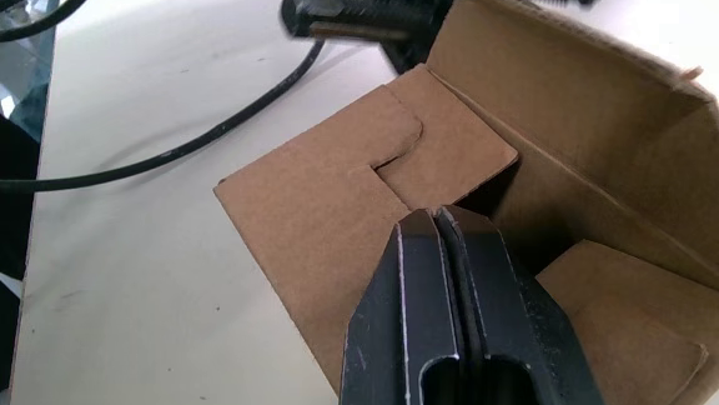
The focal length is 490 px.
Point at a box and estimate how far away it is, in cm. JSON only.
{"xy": [619, 204], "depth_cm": 9.1}
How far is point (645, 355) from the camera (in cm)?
7.9
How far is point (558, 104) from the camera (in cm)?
9.5
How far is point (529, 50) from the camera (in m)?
0.10
